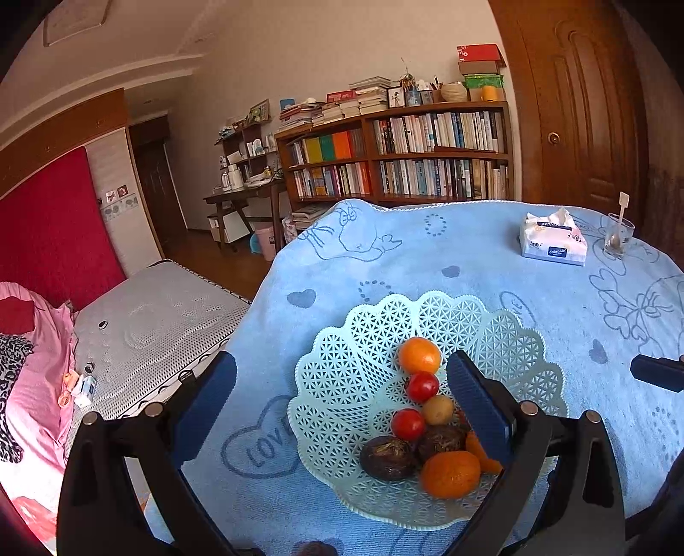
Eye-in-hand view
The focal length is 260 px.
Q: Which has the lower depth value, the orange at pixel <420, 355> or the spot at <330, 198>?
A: the orange at pixel <420, 355>
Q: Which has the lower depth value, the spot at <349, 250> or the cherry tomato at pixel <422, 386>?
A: the cherry tomato at pixel <422, 386>
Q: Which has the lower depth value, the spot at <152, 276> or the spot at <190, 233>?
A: the spot at <152, 276>
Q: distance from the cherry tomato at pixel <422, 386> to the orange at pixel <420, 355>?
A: Roughly 1.2 inches in a straight line.
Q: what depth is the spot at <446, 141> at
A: That's 46.0 inches.
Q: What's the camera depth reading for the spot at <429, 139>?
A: Estimated at 48.2 inches.
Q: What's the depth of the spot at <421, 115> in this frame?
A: About 46.3 inches.
